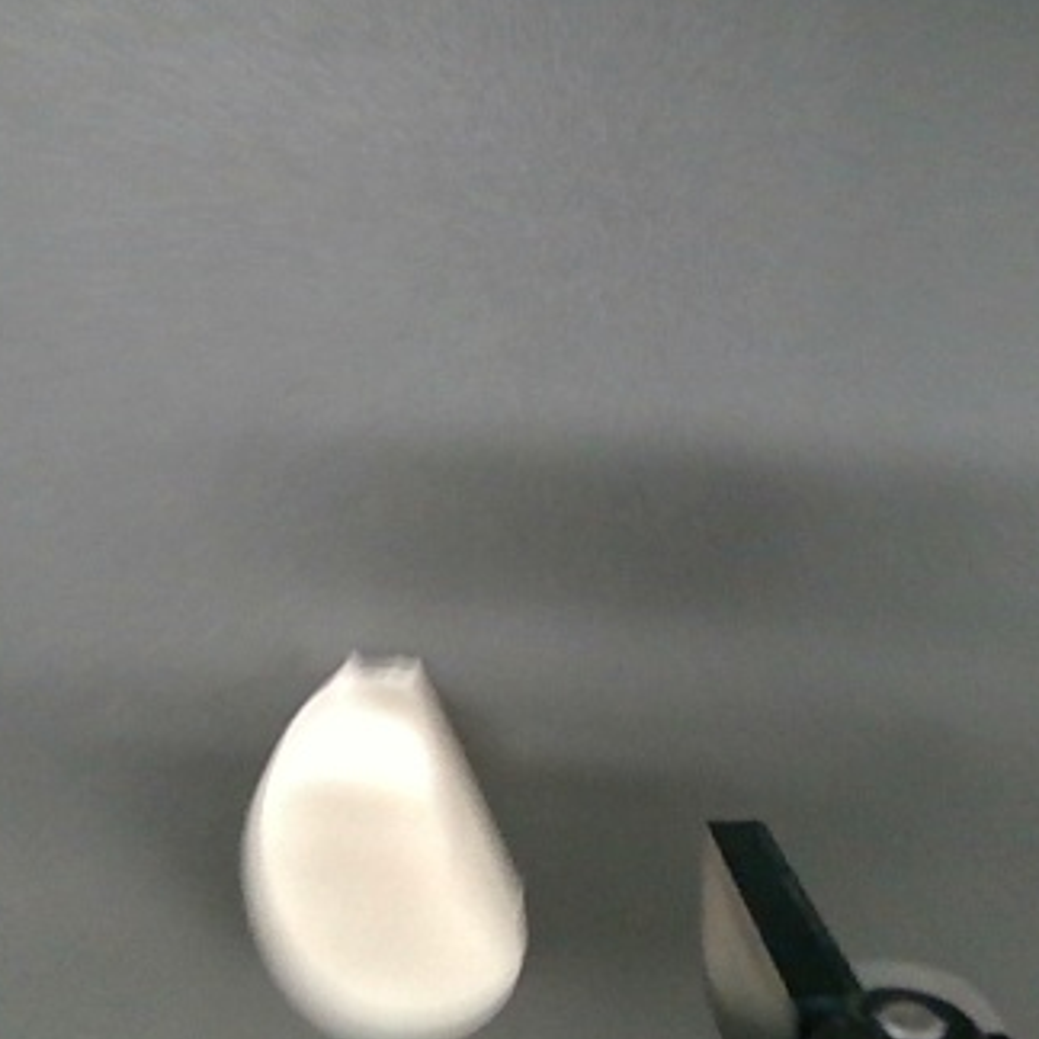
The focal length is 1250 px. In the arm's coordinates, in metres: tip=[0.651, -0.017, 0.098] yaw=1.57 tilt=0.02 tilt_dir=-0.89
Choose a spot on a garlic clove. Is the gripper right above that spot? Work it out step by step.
Garlic clove: pixel (383, 867)
Where the gripper would land: (375, 721)
Error right in the image ≈ 0.001 m
Error up in the image ≈ -0.026 m
Image right, in the arm's axes = (cos(yaw), sin(yaw)) = (cos(1.57), sin(1.57)) = (0.001, 1.000)
Image up, in the arm's axes = (-sin(yaw), cos(yaw)) = (-1.000, 0.001)
Move = error right × image right + error up × image up = 0.001 × (0.001, 1.000) + (-0.026) × (-1.000, 0.001) = (0.026, 0.001) m
Target = tip + move = (0.651, -0.017) + (0.026, 0.001) = (0.677, -0.016) m
Length of the move = √(0.026² + 0.001²) = 0.026 m
Lined up (within 0.02 m)? 0.026 ≥ 0.02, so no
